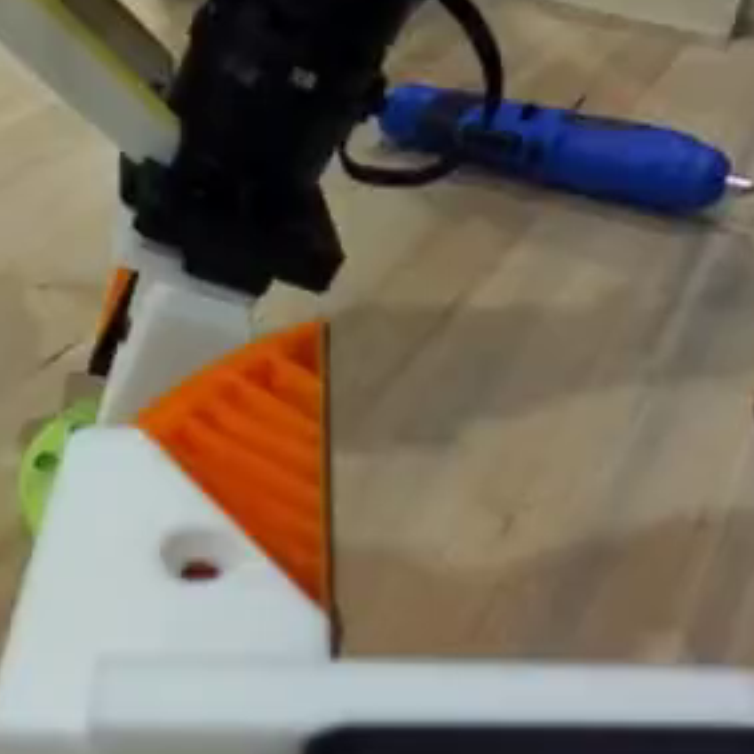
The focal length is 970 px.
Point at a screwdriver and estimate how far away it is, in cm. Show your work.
Position in the image: (630, 163)
Endpoints: (568, 190), (582, 117)
Span in pixels = sqrt((582 - 568)**2 + (190 - 117)**2) = 74 px
Actual span ~ 4.3 cm
Distance = focal length * actual span / span in pixels = 970 * 4.3 / 74 = 56.4 cm
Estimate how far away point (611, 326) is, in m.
0.482
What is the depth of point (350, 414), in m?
0.422
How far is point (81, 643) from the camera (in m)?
0.096
